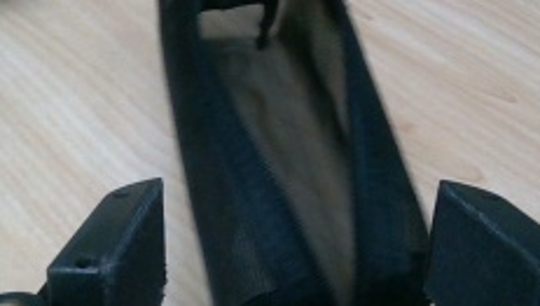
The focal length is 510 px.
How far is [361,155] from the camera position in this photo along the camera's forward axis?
153 mm

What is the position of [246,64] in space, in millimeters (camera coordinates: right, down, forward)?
(-13, -49, 286)

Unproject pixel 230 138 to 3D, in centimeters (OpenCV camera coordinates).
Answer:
(-1.2, -0.4, 14.9)

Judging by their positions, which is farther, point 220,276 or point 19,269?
point 19,269

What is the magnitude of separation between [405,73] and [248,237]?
19.0 centimetres

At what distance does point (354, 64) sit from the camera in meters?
0.177

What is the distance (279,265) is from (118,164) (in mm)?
128

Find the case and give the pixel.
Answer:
(284, 183)

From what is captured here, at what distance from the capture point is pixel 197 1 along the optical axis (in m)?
0.191

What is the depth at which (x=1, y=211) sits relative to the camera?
21.2 cm

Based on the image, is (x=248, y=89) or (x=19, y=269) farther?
(x=248, y=89)

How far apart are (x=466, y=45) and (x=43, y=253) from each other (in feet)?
0.860

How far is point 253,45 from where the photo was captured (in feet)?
0.975

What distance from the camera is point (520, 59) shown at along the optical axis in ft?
1.026

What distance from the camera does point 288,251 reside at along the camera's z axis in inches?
5.20

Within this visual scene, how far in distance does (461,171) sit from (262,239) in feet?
0.486

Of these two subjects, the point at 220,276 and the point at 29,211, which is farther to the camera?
the point at 29,211

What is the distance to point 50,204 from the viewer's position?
0.709ft
